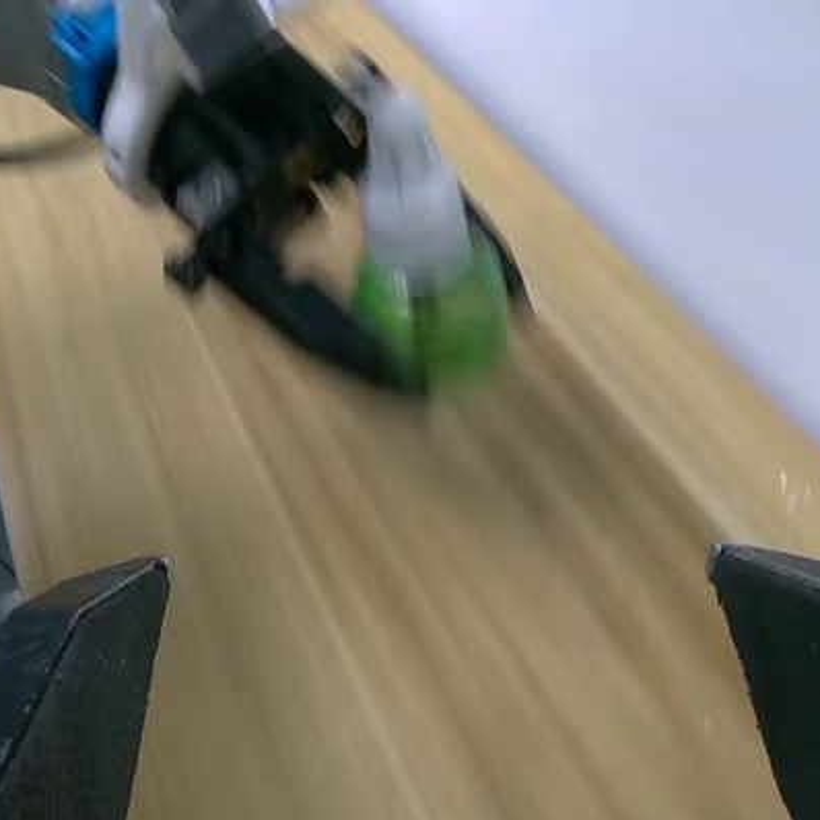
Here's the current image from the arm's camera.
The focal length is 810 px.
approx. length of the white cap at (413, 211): 5.0 cm.
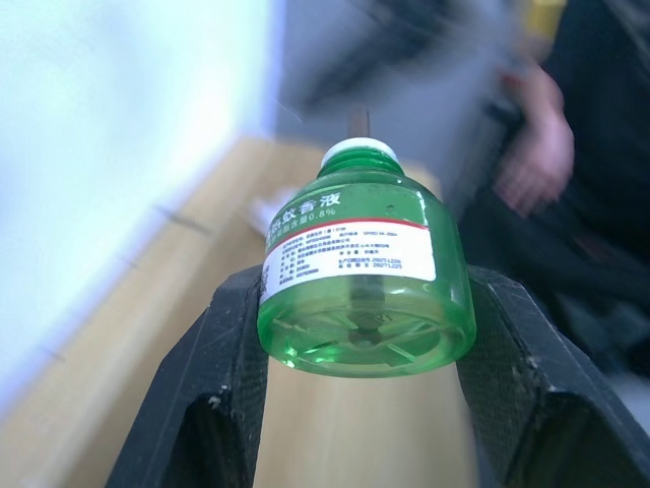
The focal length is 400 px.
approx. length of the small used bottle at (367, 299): 5.5 cm.
